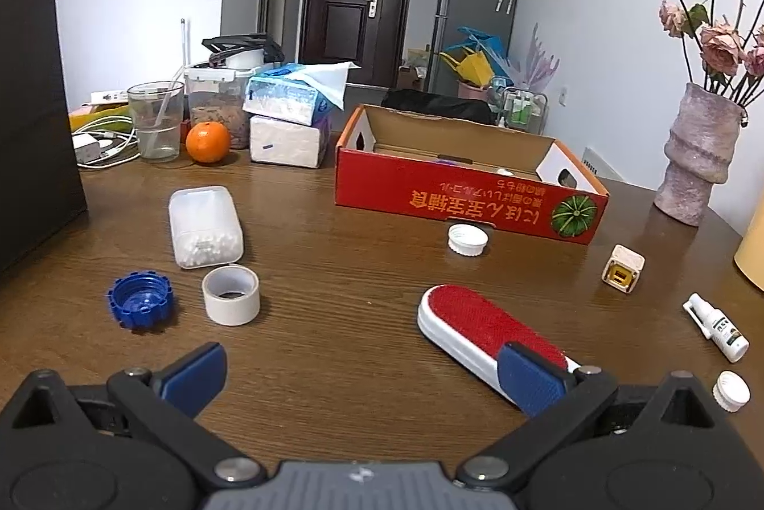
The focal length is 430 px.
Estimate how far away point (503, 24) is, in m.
2.729
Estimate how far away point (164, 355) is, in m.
0.275
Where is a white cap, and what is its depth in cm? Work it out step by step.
Pixel: (468, 240)
Opposite edges: (448, 235), (485, 245)
Size in the image = sqrt((485 - 448)^2 + (245 - 235)^2) = 38 px
Real size ≈ 4.0 cm
Distance = focal length * real size / size in the image = 430 * 4.0 / 38 = 45.3 cm
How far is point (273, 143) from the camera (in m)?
0.565
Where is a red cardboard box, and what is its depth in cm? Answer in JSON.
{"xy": [398, 163], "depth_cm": 45.7}
